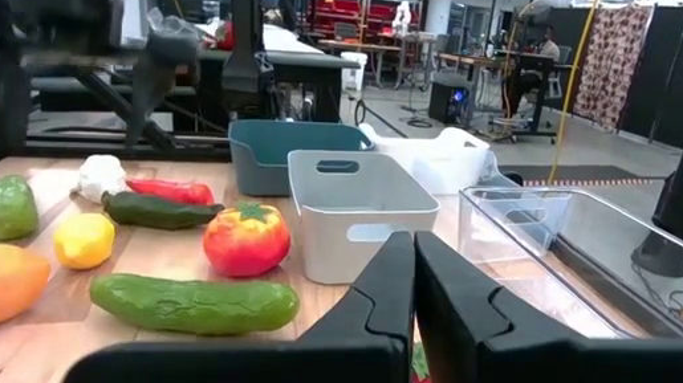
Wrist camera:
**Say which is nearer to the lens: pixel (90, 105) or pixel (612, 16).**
pixel (90, 105)

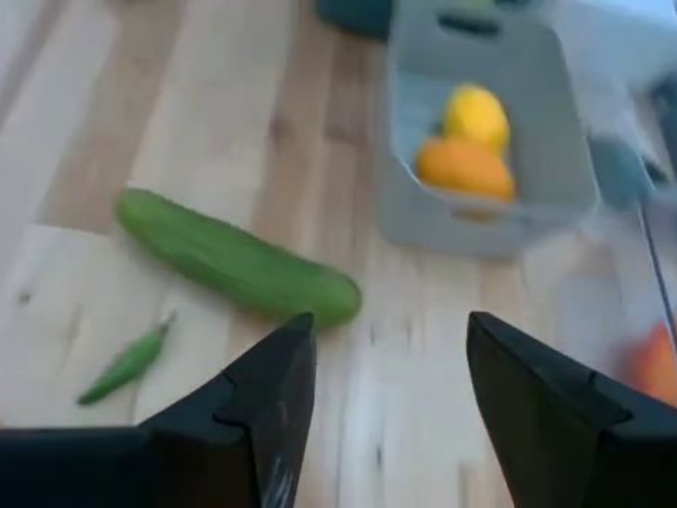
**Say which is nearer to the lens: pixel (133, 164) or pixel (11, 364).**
pixel (11, 364)

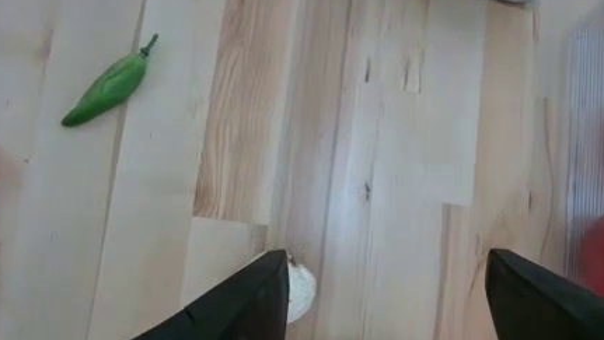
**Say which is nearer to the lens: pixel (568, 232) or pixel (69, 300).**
pixel (69, 300)

